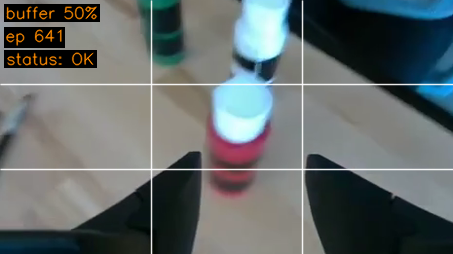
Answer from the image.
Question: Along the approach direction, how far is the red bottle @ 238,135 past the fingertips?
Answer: That'd be 42 mm.

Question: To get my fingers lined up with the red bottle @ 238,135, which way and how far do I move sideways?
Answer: Best guess: 5 mm left.

